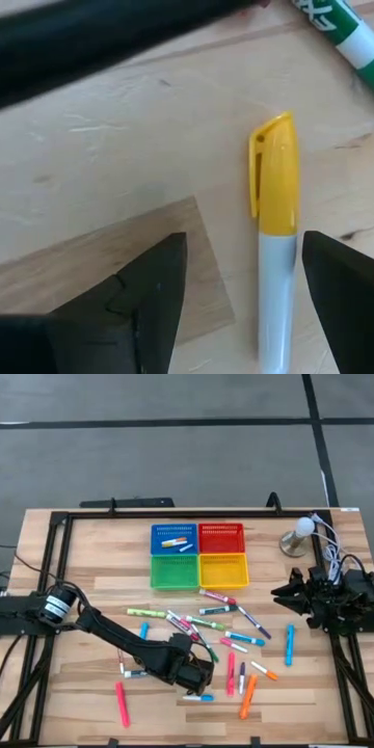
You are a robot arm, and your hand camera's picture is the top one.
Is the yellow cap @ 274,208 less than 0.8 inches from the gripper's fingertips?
nope
